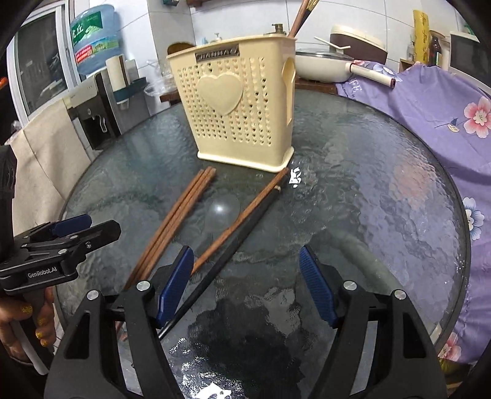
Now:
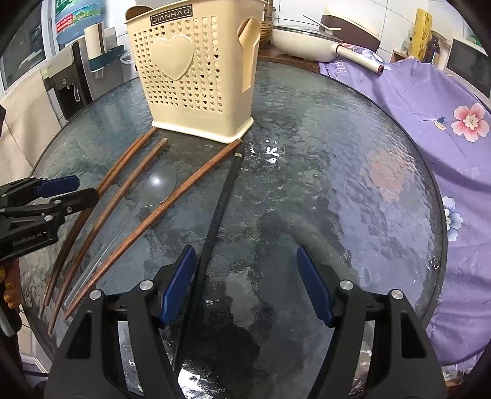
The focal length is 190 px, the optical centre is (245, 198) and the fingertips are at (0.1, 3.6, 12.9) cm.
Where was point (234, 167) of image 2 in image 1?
[283, 193]
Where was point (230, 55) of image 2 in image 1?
[277, 92]
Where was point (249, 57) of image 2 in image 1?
[289, 92]
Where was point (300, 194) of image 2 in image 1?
[345, 212]
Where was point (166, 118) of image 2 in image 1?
[214, 150]
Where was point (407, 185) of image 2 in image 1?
[430, 194]
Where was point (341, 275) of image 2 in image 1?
[385, 279]
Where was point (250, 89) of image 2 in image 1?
[291, 121]
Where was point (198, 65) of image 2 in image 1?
[247, 101]
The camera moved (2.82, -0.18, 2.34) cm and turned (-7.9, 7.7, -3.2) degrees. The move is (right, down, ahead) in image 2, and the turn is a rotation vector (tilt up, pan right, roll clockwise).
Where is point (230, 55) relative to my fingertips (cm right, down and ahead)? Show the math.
In image 1: (277, 92)
Lens distortion: too large to triangulate
Depth by eye: about 12.3 cm
Right of the camera: about -1.2 cm
Down from the camera: about -11.8 cm
Offset = (right, down, depth) - fingertips = (-1.2, -11.8, 12.3) - (0.1, 3.6, 12.9) = (-1.3, -15.4, -0.6) cm
Between the fingers? no
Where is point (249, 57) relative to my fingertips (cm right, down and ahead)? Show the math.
In image 1: (289, 92)
Lens distortion: too large to triangulate
Depth by eye: about 14.4 cm
Right of the camera: about 0.4 cm
Down from the camera: about -13.5 cm
Offset = (right, down, depth) - fingertips = (0.4, -13.5, 14.4) - (0.1, 3.6, 12.9) = (0.3, -17.1, 1.5) cm
Between the fingers? no
